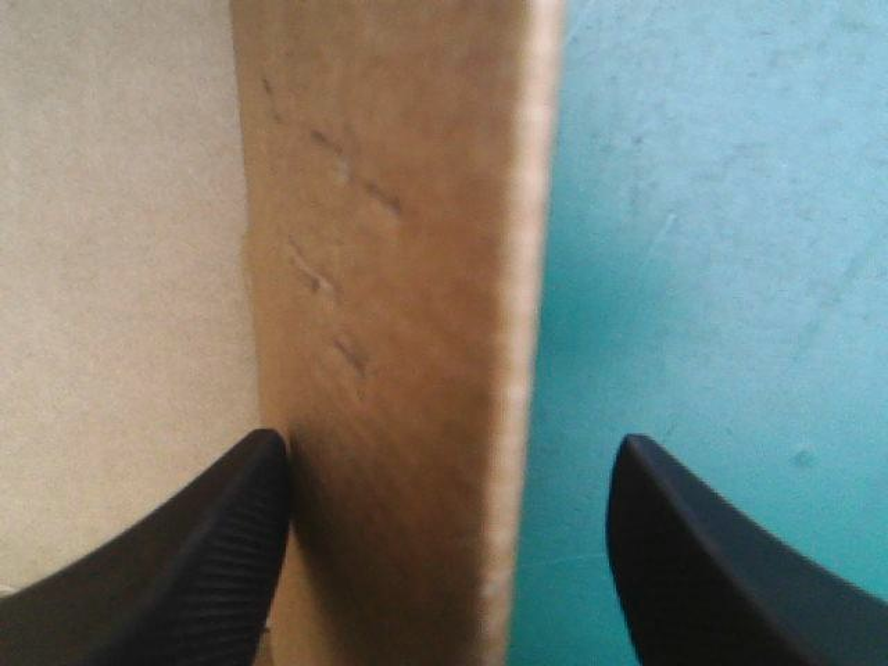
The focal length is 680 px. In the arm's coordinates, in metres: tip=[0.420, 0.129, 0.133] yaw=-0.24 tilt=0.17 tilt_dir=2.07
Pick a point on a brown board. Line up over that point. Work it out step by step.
Brown board: pixel (375, 389)
Going straight down, the gripper lands at: (449, 480)
Offset right in the image ≈ -0.009 m
Offset up in the image ≈ 0.025 m
Image right, in the arm's axes = (cos(yaw), sin(yaw)) = (cos(-0.24), sin(-0.24)) = (0.971, -0.238)
Image up, in the arm's axes = (-sin(yaw), cos(yaw)) = (0.238, 0.971)
Move = offset right * image right + offset up * image up = -0.009 * (0.971, -0.238) + 0.025 * (0.238, 0.971) = (-0.003, 0.026) m
New position = tip + move = (0.420, 0.129) + (-0.003, 0.026) = (0.417, 0.155) m
Distance to move = sqrt((-0.003)^2 + 0.026^2) = 0.026 m
Lined up already (within 0.02 m)? 0.026 >= 0.02, so no
